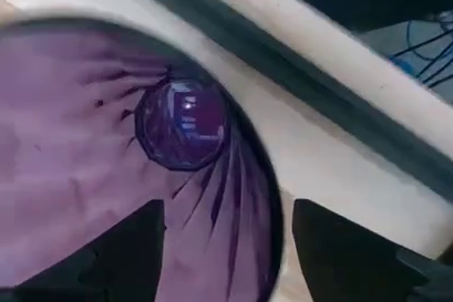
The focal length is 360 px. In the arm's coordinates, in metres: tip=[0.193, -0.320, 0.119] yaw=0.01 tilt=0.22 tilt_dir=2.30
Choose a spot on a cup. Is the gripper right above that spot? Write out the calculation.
Cup: pixel (59, 159)
Spot straight below the gripper: (239, 143)
Gap right in the image: about -0.122 m
Gap up in the image: about -0.015 m
Image right, in the arm's axes = (cos(yaw), sin(yaw)) = (cos(0.01), sin(0.01)) = (1.000, 0.010)
Image up, in the arm's axes = (-sin(yaw), cos(yaw)) = (-0.010, 1.000)
Move = gap right * image right + gap up * image up = -0.122 * (1.000, 0.010) + (-0.015) * (-0.010, 1.000) = (-0.122, -0.016) m
Goal = tip + move = (0.193, -0.320) + (-0.122, -0.016) = (0.071, -0.336) m
Length of the move = sqrt((-0.122)^2 + (-0.016)^2) = 0.123 m
Lined up (within 0.02 m)? 0.123 >= 0.02, so no
